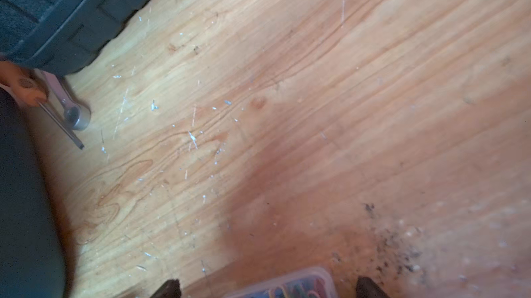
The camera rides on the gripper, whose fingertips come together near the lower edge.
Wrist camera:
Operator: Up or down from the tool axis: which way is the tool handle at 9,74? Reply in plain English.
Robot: Move the gripper up.
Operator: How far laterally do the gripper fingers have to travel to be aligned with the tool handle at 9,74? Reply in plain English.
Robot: I'd say 22.9cm left.
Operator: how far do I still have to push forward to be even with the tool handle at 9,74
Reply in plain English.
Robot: Estimated 14.3cm.
